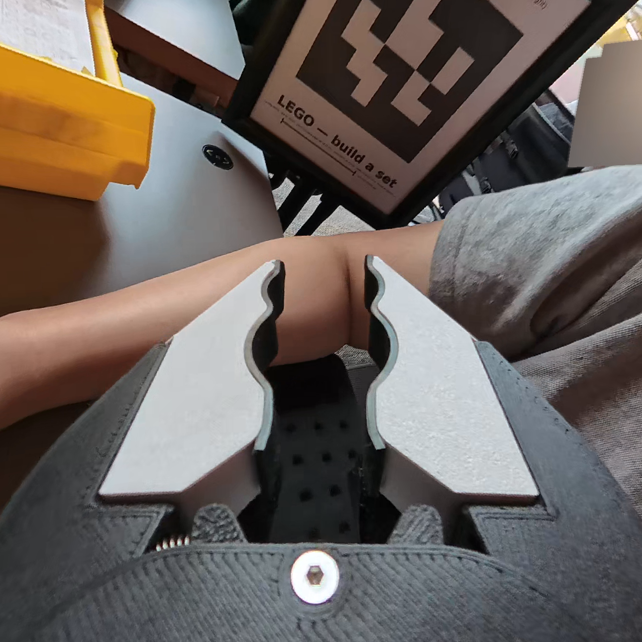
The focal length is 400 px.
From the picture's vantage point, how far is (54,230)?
26.6 centimetres

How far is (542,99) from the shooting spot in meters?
1.475

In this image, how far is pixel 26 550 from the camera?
59mm

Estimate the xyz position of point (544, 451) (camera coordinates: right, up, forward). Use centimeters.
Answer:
(3.9, -2.2, 7.0)

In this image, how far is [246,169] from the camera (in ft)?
1.453

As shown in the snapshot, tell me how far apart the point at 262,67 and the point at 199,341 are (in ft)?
1.321

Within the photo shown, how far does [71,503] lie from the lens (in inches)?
2.55

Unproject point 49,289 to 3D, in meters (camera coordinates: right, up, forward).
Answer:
(-0.164, 0.020, 0.244)

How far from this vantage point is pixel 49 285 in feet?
0.807

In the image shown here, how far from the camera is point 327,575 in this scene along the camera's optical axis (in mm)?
54

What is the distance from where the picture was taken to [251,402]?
8.0 cm

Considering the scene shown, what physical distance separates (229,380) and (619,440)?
0.733 feet

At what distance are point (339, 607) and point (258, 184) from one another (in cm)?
44.0

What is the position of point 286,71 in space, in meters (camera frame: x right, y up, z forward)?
(-0.035, 0.256, 0.395)

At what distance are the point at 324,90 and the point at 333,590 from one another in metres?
0.443

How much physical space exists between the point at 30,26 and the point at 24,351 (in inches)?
8.54

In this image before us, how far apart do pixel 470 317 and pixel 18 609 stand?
10.17 inches

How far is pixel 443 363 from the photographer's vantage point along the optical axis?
0.289 feet
